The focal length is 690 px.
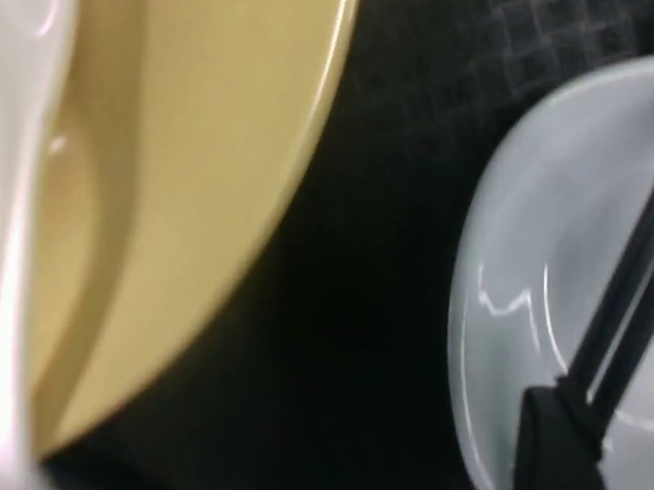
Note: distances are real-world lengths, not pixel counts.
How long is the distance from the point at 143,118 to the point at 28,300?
0.046 metres

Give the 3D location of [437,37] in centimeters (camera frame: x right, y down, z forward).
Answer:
(3.1, -5.8, 19.3)

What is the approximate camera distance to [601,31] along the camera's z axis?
18.6cm

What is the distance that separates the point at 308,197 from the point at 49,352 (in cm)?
8.3

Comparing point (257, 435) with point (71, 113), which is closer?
point (71, 113)

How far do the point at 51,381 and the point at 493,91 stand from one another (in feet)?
0.433

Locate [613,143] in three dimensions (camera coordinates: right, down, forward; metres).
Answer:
(0.069, -0.024, 0.163)

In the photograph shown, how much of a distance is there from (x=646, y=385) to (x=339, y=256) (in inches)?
3.73

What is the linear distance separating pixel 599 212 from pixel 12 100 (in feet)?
0.472

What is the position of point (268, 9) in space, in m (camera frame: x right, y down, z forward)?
(-0.011, -0.045, 0.136)

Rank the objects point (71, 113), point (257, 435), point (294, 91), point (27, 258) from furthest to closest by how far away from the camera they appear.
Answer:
point (257, 435)
point (71, 113)
point (27, 258)
point (294, 91)

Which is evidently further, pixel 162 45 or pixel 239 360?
pixel 239 360

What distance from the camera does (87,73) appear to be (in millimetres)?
184

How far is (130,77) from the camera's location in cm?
17.0

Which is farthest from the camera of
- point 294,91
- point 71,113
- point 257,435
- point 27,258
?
point 257,435

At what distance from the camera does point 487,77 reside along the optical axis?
0.630 ft

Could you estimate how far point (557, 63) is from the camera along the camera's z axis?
0.189 metres

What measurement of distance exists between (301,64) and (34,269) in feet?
0.252

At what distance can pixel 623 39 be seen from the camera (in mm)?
185

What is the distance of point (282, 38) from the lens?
130 mm

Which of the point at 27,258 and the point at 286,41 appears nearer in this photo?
the point at 286,41

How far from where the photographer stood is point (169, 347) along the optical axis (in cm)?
12.7

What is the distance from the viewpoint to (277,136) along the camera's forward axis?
125mm
